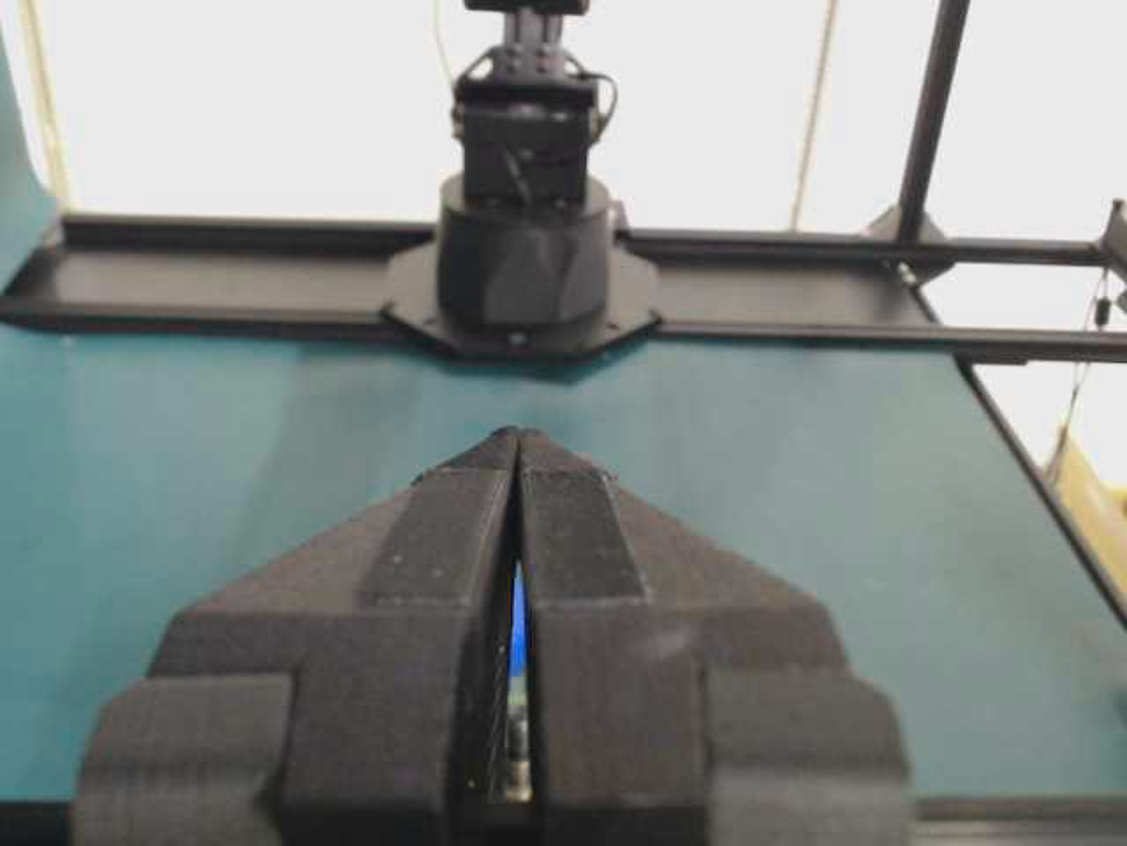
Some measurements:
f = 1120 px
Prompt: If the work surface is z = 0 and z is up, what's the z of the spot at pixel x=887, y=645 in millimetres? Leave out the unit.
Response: 0

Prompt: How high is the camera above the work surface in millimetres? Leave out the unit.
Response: 361

